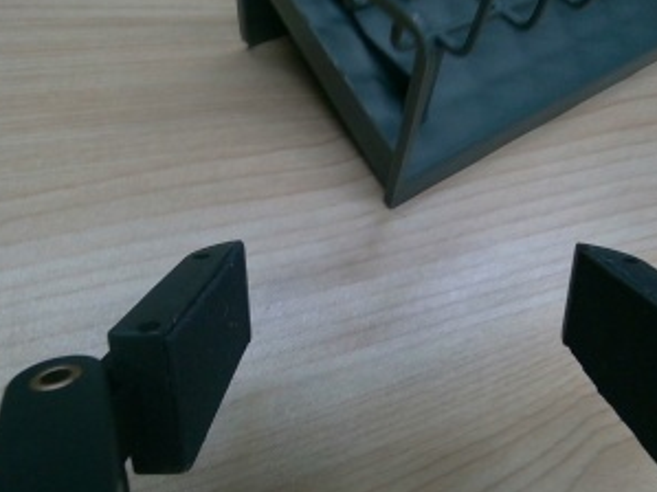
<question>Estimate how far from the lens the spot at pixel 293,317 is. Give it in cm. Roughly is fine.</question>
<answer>14 cm.</answer>
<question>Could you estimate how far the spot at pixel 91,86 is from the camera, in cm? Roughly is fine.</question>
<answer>17 cm.</answer>
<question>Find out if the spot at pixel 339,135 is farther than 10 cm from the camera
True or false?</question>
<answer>True.</answer>
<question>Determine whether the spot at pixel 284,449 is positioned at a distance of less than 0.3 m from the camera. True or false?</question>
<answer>True.</answer>
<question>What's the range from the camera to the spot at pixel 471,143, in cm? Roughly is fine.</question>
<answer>16 cm.</answer>
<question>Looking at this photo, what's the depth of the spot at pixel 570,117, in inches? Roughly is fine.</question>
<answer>8 in.</answer>
